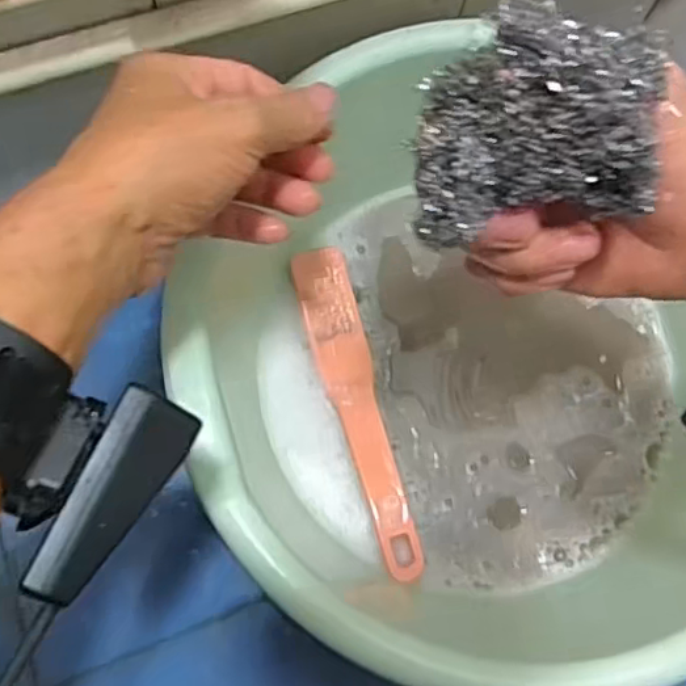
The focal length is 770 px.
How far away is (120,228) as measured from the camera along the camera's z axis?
0.845 ft

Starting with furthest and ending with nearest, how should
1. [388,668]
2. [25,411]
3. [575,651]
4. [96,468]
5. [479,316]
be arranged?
1. [479,316]
2. [575,651]
3. [388,668]
4. [96,468]
5. [25,411]

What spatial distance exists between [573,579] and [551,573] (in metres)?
0.01

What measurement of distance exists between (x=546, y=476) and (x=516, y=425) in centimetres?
4.0

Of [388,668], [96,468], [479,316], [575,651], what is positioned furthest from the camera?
[479,316]

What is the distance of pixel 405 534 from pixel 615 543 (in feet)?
0.47

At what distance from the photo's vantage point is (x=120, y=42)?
1.316ft

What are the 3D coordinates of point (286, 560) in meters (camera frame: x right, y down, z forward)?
(-0.027, 0.106, 0.390)

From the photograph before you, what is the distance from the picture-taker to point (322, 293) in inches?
21.13

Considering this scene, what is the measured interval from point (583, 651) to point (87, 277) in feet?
1.35

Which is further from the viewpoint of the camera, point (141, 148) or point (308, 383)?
point (308, 383)

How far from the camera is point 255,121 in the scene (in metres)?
0.28

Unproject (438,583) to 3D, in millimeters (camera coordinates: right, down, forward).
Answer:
(62, 155, 513)

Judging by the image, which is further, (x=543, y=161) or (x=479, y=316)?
(x=479, y=316)

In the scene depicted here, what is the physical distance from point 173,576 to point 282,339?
17.2 centimetres

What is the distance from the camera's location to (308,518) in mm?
516

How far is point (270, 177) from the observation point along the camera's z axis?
35.7cm

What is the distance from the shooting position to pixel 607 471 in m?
0.54

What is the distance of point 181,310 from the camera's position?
16.40 inches

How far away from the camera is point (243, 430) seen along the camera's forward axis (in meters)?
0.52

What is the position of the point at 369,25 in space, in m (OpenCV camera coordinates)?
(0.017, -0.207, 0.491)

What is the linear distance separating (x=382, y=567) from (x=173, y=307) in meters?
0.22

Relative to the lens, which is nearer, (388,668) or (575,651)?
(388,668)
